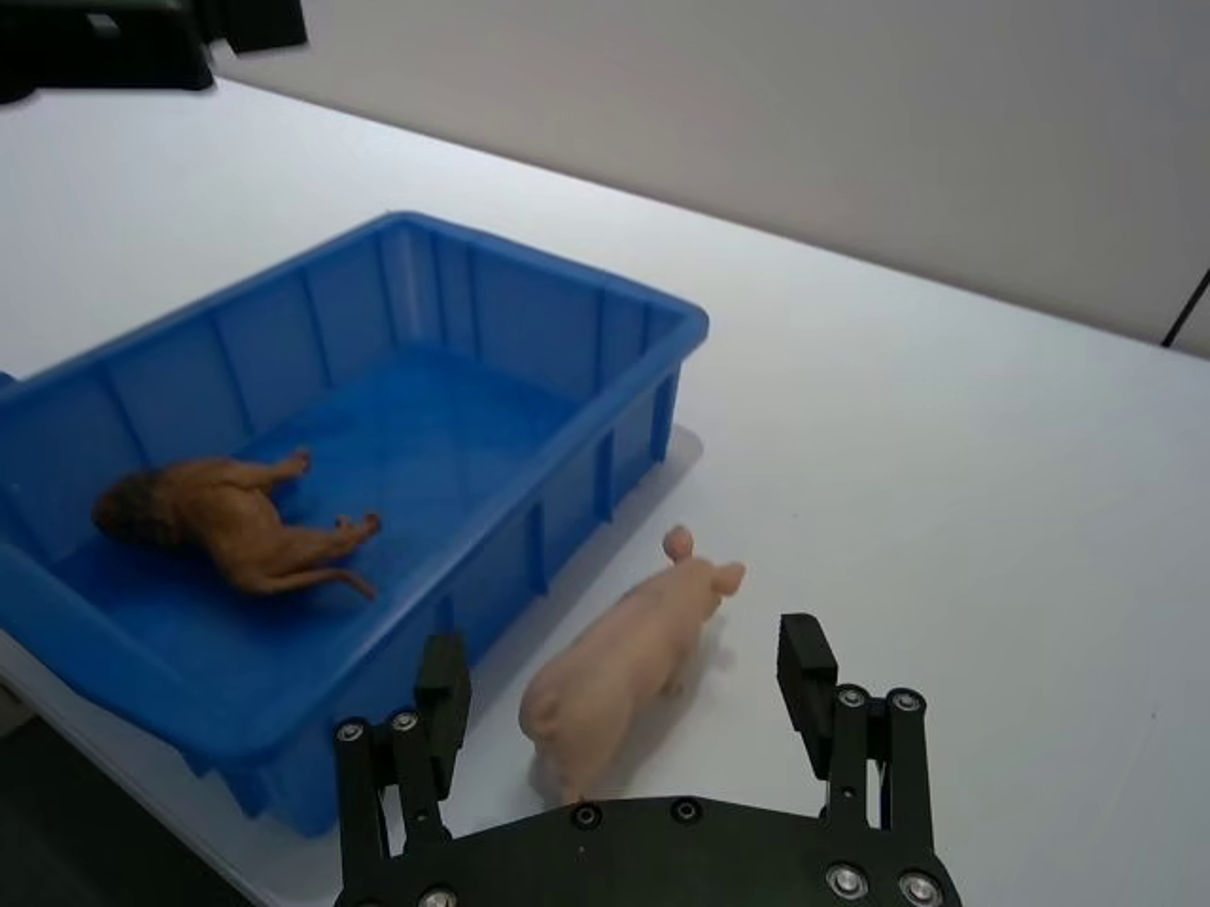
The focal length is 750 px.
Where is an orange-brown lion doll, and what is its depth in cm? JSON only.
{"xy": [237, 520], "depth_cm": 26.1}
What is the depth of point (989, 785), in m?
0.242
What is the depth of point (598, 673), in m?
0.209
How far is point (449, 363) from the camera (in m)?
0.396
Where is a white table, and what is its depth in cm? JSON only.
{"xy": [984, 492], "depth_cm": 35.1}
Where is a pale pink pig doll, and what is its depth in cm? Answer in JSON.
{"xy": [615, 662], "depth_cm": 21.3}
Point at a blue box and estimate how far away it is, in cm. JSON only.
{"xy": [551, 265], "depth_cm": 34.3}
